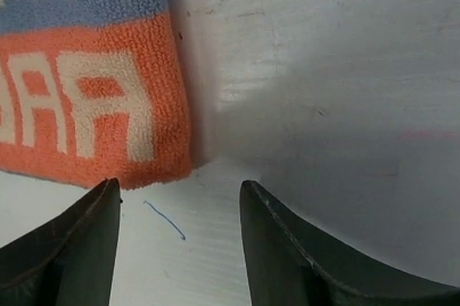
required lateral move for the patterned towel at (0, 5): left
forward reach from fingertips to the patterned towel at (0, 5) (meters): 0.07
